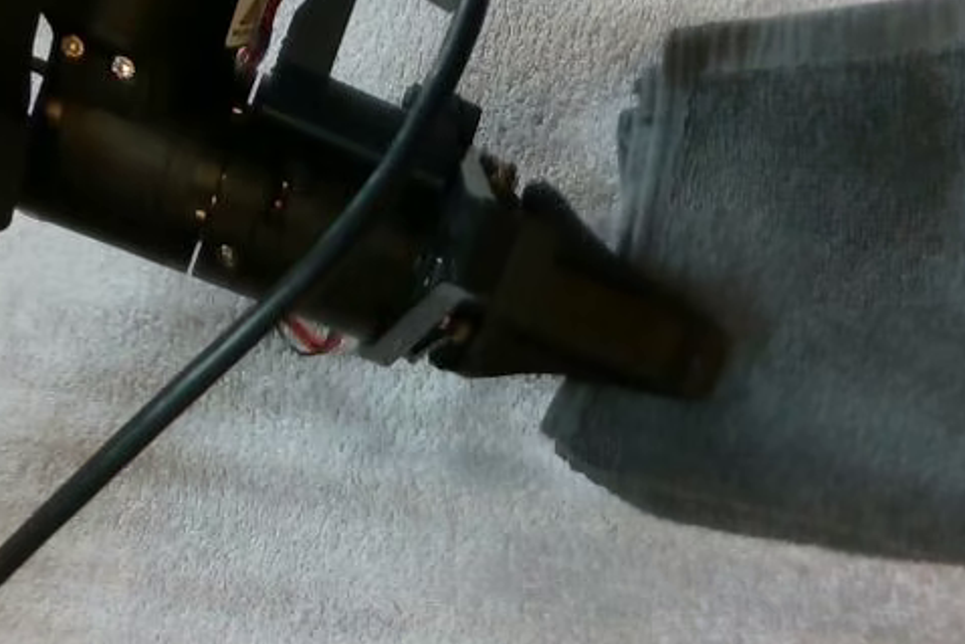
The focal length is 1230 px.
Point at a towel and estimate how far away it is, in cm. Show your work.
Location: (850, 176)
Opposite edges: (809, 15), (809, 542)
Apparent span = 542 - 15 = 527 px
True span: about 16.6 cm
Depth = focal length * true span / apparent span = 1230 * 16.6 / 527 = 38.7 cm
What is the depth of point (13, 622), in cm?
49.9
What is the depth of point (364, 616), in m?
0.415
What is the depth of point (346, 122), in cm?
29.7
